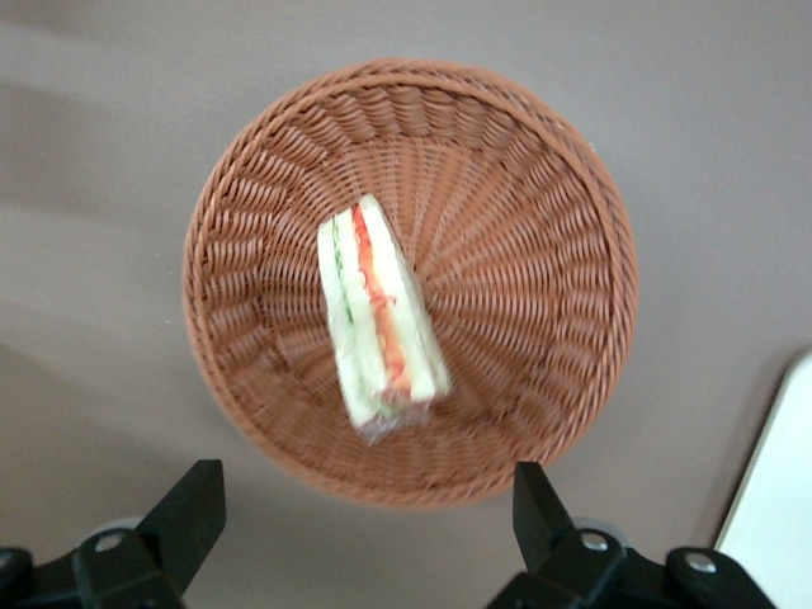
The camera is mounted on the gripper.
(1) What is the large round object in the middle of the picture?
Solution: A woven basket
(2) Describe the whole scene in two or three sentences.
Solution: A round, reddish-brown woven basket sits on a plain grey surface, with a wrapped sandwich lying inside it. Two black gripper fingers reach in from the bottom edge. Part of a pale, flat object shows at the lower right.
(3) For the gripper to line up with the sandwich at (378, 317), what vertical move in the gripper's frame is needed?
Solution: Up: 29 mm
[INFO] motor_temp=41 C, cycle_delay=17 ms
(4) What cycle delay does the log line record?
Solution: The log line records a cycle delay of 17 ms.
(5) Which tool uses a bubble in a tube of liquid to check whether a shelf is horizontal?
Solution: A spirit level
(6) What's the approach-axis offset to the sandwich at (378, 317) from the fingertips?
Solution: About 121 mm
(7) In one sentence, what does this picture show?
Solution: It shows a wrapped sandwich in a round woven basket, seen from above with black gripper fingers at the bottom edge.
